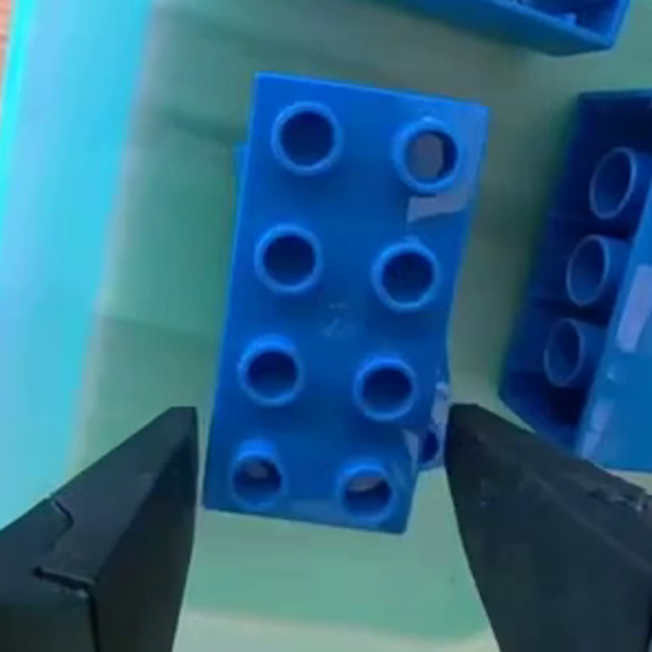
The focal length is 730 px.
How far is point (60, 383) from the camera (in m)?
0.14
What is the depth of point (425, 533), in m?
0.16
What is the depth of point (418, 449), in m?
0.10
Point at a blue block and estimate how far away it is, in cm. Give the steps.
Position in the image: (330, 281)
Endpoints: (307, 520), (373, 89)
Span in pixels = √((373 − 307)² + (520 − 89)²) = 436 px
Real span ≈ 5.7 cm
Depth = focal length × real span / span in pixels = 730 × 5.7 / 436 = 9.5 cm
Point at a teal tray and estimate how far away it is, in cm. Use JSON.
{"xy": [67, 261], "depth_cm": 13.7}
